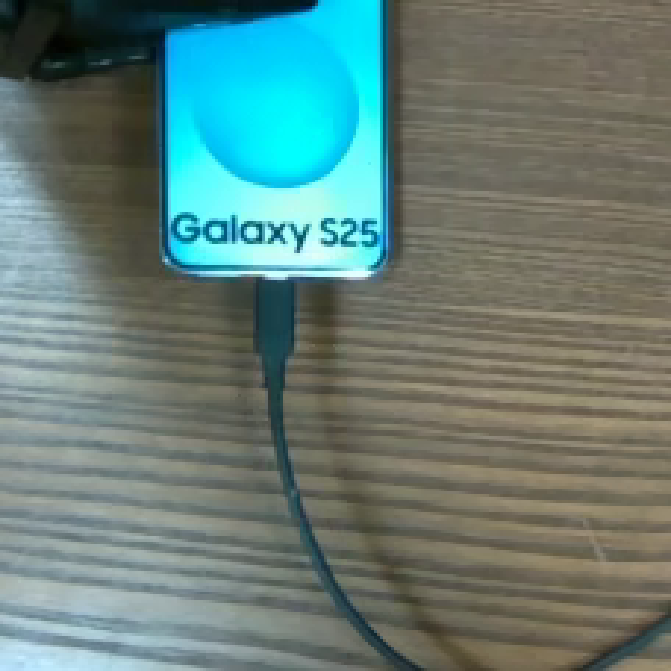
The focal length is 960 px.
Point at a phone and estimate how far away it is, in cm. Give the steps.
Position in the image: (272, 133)
Opposite edges: (163, 67), (384, 67)
Size in pixels = 384 − 163 = 221 px
Real size ≈ 6.4 cm
Depth = focal length × real size ÷ size in pixels = 960 × 6.4 ÷ 221 = 27.8 cm
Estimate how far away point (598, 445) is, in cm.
29.5
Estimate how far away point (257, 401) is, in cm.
31.1
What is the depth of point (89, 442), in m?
0.32
